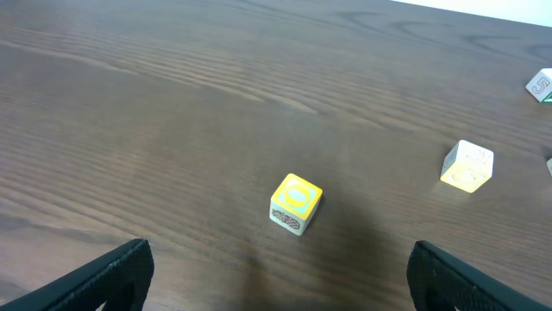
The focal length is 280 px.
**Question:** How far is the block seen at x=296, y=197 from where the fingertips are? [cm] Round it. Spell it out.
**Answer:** eleven centimetres

